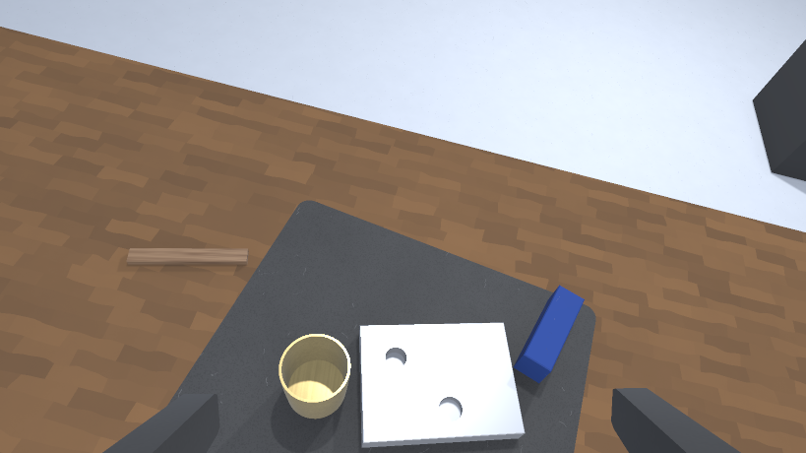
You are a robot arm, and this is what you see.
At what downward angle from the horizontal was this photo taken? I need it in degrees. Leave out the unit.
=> 54
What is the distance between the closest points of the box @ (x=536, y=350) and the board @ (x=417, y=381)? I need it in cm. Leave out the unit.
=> 0.6
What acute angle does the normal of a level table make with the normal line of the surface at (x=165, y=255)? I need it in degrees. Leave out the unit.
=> 0
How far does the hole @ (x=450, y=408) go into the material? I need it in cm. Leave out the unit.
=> 0.6
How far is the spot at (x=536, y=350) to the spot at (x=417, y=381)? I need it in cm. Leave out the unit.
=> 9.2
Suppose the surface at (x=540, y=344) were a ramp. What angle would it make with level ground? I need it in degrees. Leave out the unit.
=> 0
